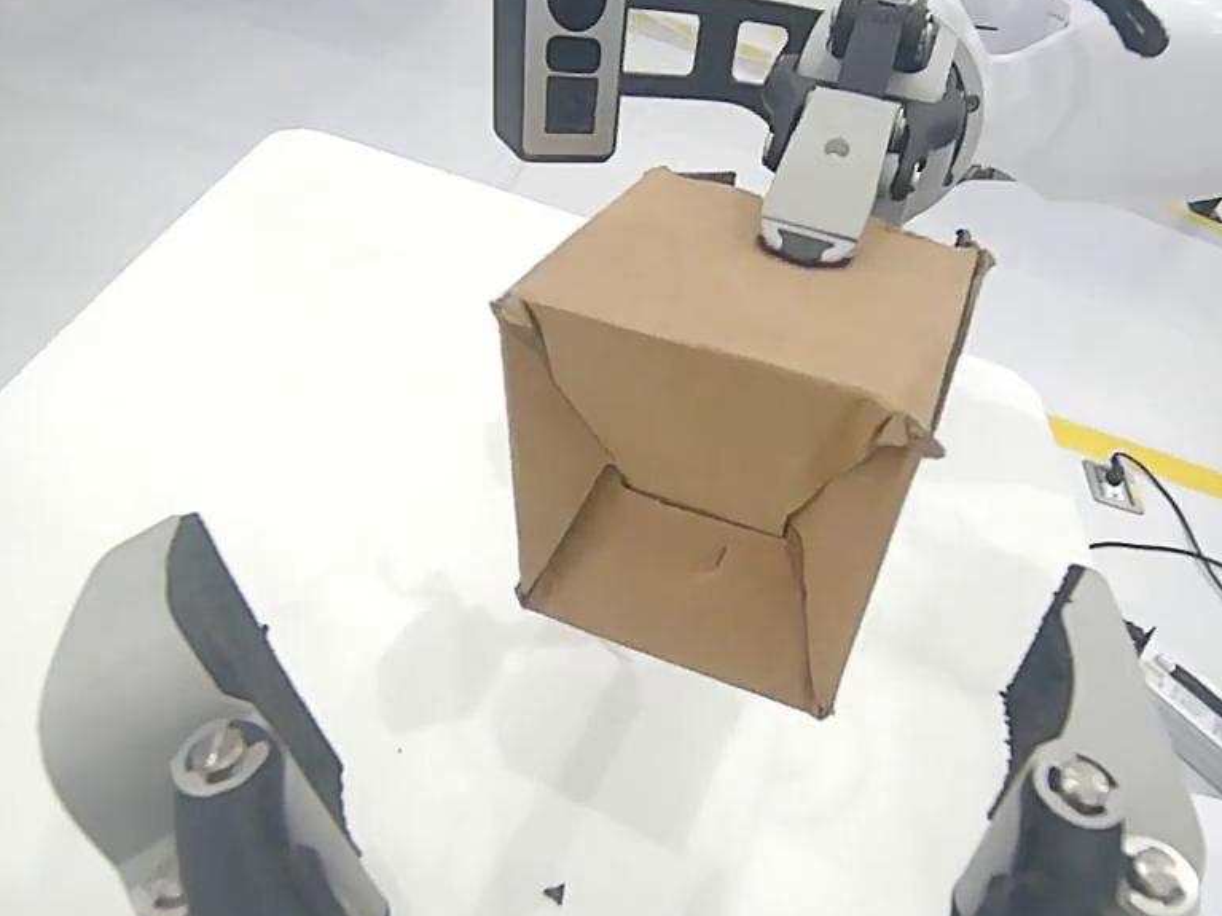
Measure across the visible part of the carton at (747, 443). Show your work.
Real size ≈ 7.4 cm
Edge pixels: (505, 381), (908, 485)
Apparent size = √((908 - 505)² + (485 - 381)²) = 416 px
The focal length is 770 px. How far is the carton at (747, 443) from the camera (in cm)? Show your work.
Depth = focal length × real size / apparent size = 770 × 7.4 / 416 = 13.7 cm
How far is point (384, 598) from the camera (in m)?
0.326
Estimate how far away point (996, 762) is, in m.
0.369
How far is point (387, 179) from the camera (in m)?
0.511
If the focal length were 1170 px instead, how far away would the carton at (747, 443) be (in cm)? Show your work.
Depth = focal length × real size / apparent size = 1170 × 7.4 / 416 = 20.8 cm
